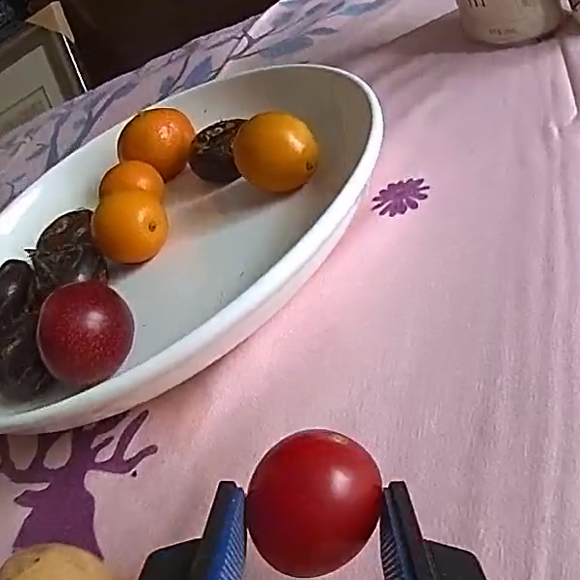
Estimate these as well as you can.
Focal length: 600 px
If I flick the red fruit at (86, 324) sideways toward whichever left-or-right border of the image is farthest, does it go left or right?
right
Which is horizontally closer to the left edge of the image, the red fruit at (86, 324) or the red tomato at (312, 500)?
the red fruit
Using a heat-style depth colormap where near is light and far is dark, would the red fruit at (86, 324) or the red tomato at (312, 500) be the darker patch? Answer the red tomato at (312, 500) or the red fruit at (86, 324).
the red fruit
If this were one lens of a stereo pair, which would show the smaller disparity between left and right images: the red fruit at (86, 324) or the red tomato at (312, 500)?
the red fruit
